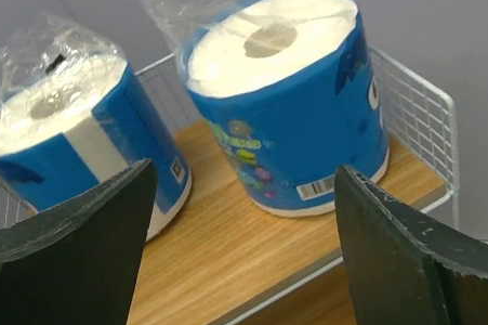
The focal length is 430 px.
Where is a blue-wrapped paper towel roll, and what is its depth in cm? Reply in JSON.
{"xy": [279, 78], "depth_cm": 20.9}
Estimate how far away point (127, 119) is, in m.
0.257
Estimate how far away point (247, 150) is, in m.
0.236
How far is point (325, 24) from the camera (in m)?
0.226
